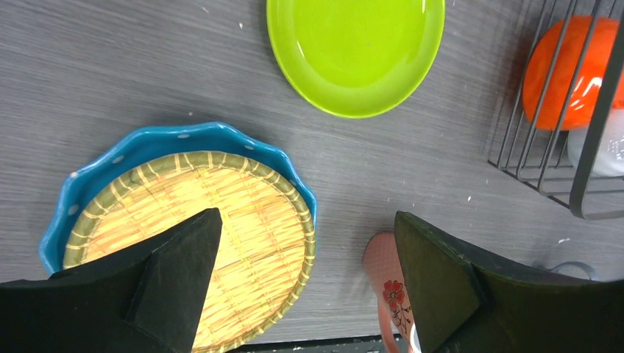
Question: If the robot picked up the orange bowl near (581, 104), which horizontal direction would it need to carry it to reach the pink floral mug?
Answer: left

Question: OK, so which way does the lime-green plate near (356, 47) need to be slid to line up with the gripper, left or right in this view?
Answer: left

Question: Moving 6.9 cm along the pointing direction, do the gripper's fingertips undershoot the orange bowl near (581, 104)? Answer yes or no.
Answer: yes

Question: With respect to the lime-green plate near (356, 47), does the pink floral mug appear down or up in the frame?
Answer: down

